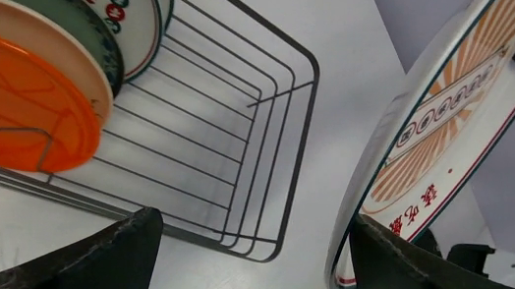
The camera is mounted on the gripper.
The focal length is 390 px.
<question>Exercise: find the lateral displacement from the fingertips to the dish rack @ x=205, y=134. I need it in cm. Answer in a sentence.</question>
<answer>The horizontal offset in the image from the tool tip to the dish rack is 7.4 cm left.</answer>
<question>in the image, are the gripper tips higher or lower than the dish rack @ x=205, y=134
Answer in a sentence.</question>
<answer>The gripper tips are lower in the image.</answer>
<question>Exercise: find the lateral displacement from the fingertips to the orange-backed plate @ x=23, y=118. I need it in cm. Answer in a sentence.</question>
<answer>The horizontal offset in the image from the tool tip to the orange-backed plate @ x=23, y=118 is 18.4 cm left.</answer>
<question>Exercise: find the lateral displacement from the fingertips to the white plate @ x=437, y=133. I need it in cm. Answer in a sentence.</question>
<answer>The horizontal offset in the image from the tool tip to the white plate @ x=437, y=133 is 8.7 cm right.</answer>
